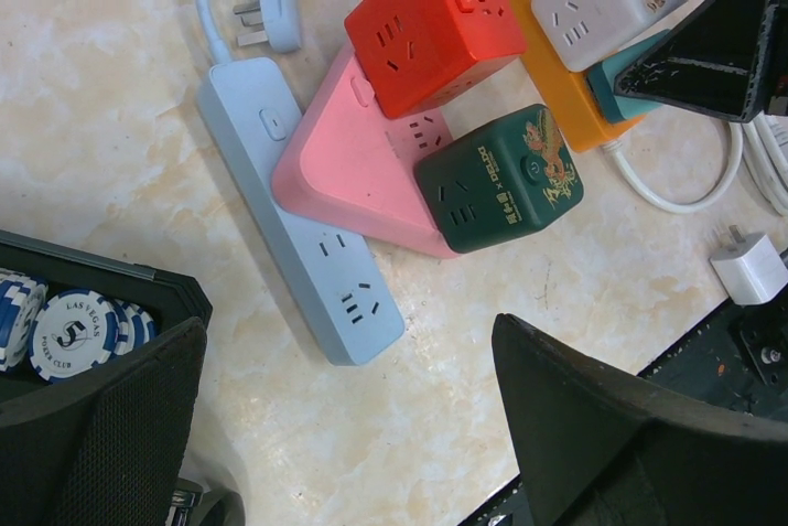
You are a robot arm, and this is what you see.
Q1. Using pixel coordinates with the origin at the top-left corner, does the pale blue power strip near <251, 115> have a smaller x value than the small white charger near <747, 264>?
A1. yes

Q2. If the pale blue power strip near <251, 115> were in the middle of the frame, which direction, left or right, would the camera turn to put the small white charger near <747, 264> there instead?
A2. right

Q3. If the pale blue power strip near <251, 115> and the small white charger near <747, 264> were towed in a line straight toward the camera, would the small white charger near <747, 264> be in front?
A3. no

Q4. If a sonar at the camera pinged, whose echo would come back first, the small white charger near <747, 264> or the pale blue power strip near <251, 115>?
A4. the pale blue power strip

